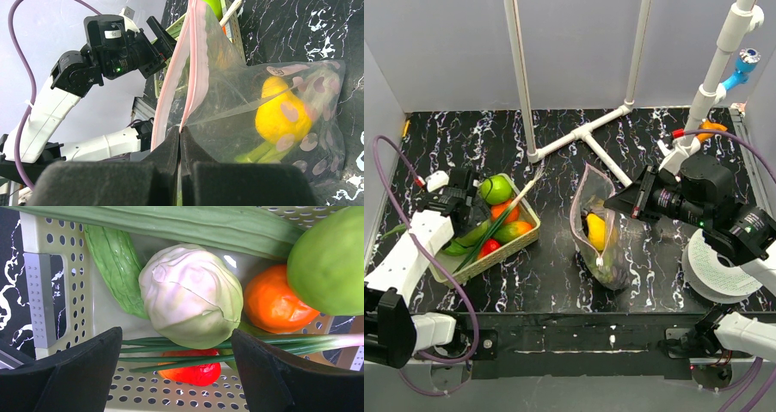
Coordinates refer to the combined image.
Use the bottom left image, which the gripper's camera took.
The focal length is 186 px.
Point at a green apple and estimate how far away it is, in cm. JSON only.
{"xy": [328, 261], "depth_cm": 12.3}
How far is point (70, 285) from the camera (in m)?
0.18
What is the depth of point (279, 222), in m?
0.15
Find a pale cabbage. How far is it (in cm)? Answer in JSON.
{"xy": [191, 294], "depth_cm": 13.0}
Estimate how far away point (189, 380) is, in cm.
20.6
